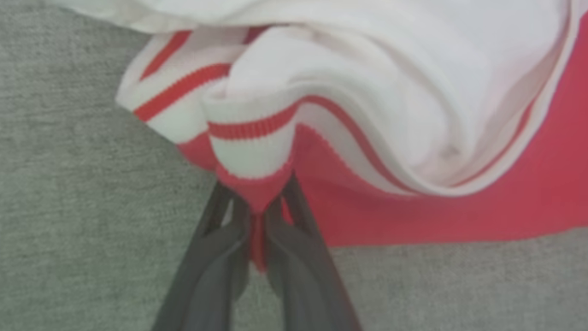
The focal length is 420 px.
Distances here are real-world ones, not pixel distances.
the point at (232, 271) → the point at (320, 252) length: 0.6 in
depth reading for the point at (320, 252): 3.0 in
depth to the point at (248, 186): 3.4 in
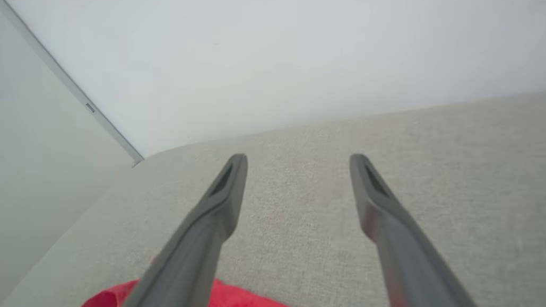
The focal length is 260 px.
the point at (82, 240) → the point at (292, 24) length: 22.6 in
depth reading for the point at (399, 180): 10.7 in
depth to the point at (123, 185): 24.5 in
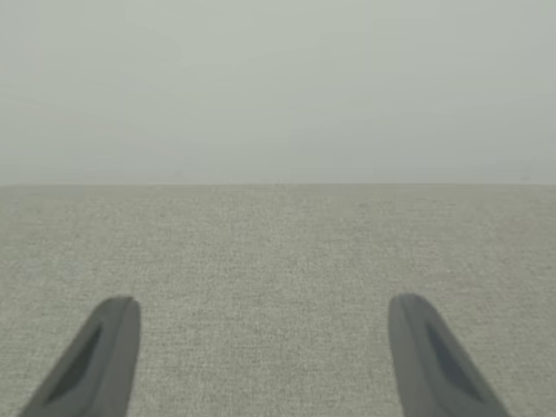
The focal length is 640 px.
the point at (486, 89) → the point at (410, 270) length: 13.0 in
depth reading for the point at (486, 89): 24.7 in
depth to the point at (392, 134): 25.6 in
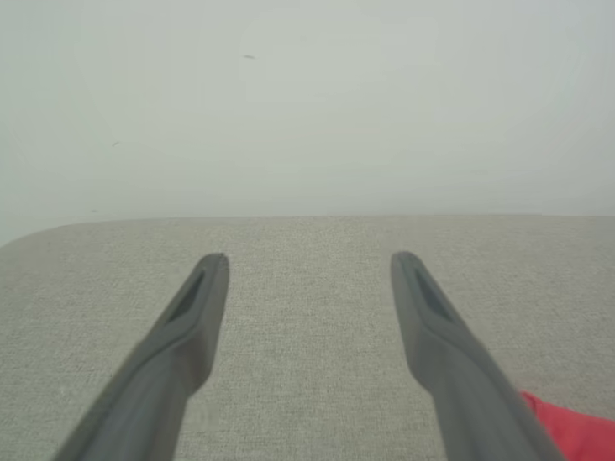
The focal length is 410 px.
the point at (171, 123) → the point at (546, 388) length: 22.2 in
depth reading for the point at (171, 123): 24.0 in
depth to the point at (546, 388): 9.9 in
